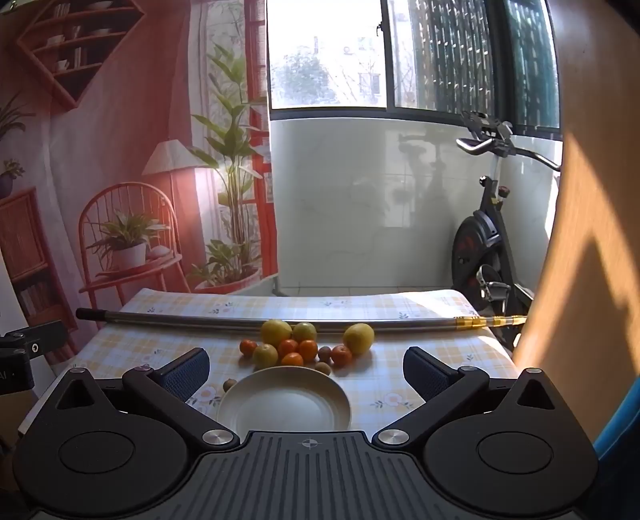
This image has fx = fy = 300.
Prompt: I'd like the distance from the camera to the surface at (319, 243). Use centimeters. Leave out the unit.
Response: 165.7

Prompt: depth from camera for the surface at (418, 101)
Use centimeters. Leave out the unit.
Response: 140.9

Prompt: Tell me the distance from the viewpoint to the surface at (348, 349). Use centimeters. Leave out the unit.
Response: 51.6

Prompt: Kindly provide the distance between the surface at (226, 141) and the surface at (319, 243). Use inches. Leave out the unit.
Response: 30.3

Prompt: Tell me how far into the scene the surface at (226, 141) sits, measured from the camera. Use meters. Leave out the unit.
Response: 1.117

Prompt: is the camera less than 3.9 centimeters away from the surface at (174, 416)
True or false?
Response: false

